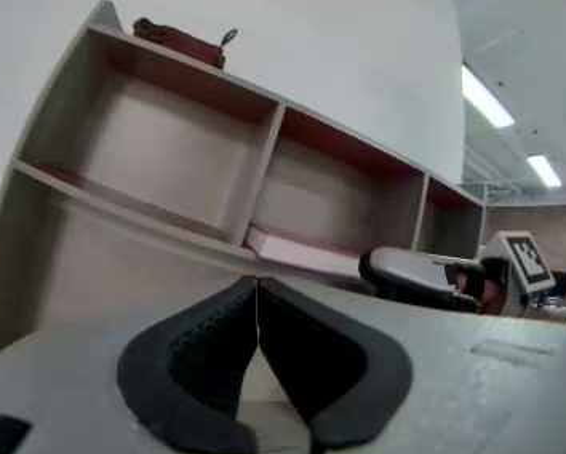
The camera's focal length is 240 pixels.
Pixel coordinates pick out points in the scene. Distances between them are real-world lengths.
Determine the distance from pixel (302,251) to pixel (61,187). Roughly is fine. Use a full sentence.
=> The direct distance between pixel (302,251) and pixel (61,187) works out to 316 millimetres.
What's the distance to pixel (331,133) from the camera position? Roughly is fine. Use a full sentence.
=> Pixel (331,133) appears at a camera distance of 367 millimetres.
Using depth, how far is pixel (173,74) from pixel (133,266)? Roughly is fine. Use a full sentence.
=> Measured point to point, pixel (173,74) and pixel (133,266) are 328 millimetres apart.
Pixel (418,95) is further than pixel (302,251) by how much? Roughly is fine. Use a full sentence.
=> The depth gap between pixel (302,251) and the farther pixel (418,95) is 265 millimetres.
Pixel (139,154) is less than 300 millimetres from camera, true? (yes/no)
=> no
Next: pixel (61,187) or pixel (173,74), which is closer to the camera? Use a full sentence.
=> Between pixel (173,74) and pixel (61,187), the nearer to the camera turns out to be pixel (61,187).
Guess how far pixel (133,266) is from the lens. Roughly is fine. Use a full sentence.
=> The image puts pixel (133,266) at a depth of 383 millimetres.
